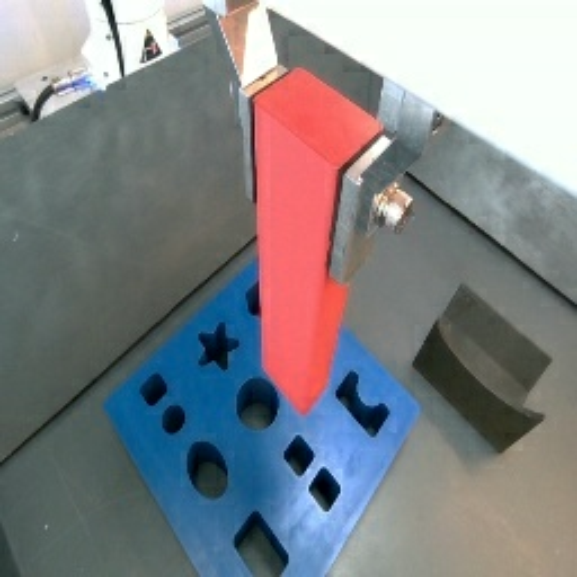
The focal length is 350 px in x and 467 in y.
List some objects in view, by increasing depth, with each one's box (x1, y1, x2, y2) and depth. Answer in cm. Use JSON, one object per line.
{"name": "blue shape sorter board", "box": [106, 264, 419, 577], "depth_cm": 31.8}
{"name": "dark gray curved block", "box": [412, 286, 550, 451], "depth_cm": 44.4}

